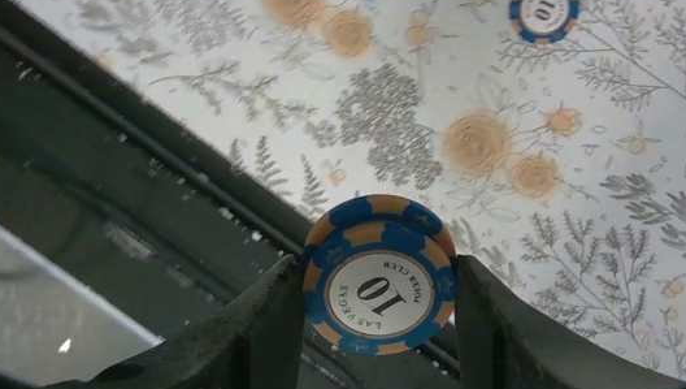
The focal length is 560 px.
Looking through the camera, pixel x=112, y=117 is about 39.6 centimetres away.
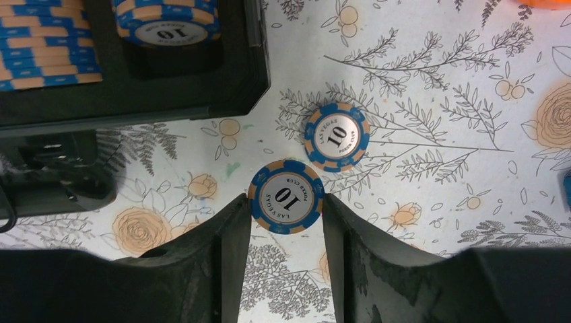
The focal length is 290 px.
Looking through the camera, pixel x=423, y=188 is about 19.6 centimetres away.
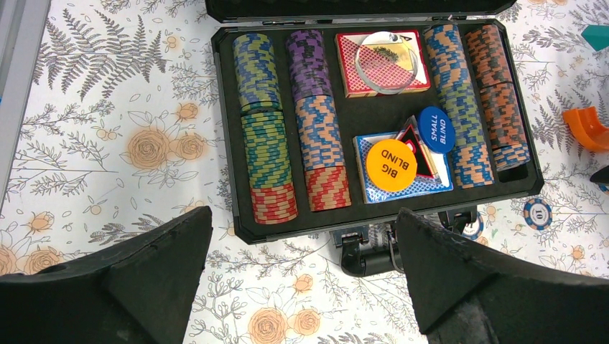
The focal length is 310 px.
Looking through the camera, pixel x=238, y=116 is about 28.5 centimetres away.
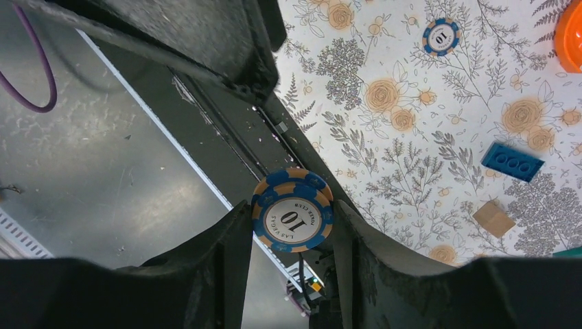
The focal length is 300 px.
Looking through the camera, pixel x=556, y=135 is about 36.4 centimetres away.
